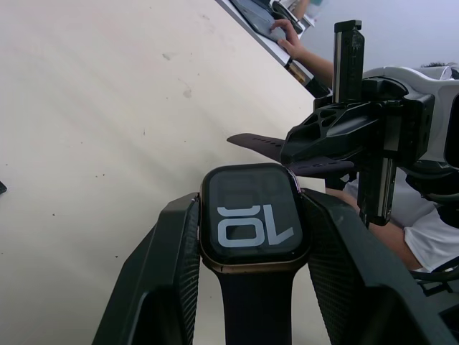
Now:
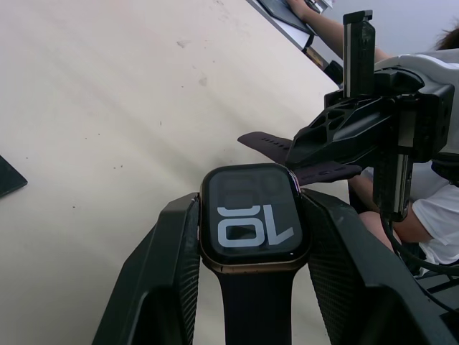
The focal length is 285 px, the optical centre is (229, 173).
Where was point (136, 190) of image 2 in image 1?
[118, 199]
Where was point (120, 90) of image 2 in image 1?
[104, 99]
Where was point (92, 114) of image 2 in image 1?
[75, 122]
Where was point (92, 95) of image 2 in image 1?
[76, 103]
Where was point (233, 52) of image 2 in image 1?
[217, 65]
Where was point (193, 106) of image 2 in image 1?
[177, 117]
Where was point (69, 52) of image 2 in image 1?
[53, 60]
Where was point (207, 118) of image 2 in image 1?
[191, 130]
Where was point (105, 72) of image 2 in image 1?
[90, 81]
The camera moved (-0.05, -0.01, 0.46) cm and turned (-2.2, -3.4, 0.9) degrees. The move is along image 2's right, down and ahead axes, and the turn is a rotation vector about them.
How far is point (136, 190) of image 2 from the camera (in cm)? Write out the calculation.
In image 1: (118, 199)
Lens distortion: small
Without the rotation = (118, 199) rotated by (2.2, 3.4, -0.9) degrees = (138, 189)
Parallax in x = 138 − 136 = 2 px, too small to triangulate
Depth by eye ≈ 18.3 cm
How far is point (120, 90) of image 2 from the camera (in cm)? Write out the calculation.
In image 1: (104, 99)
Lens distortion: small
Without the rotation = (104, 99) rotated by (2.2, 3.4, -0.9) degrees = (121, 91)
Parallax in x = 121 − 120 = 1 px, too small to triangulate
Depth by eye ≈ 22.4 cm
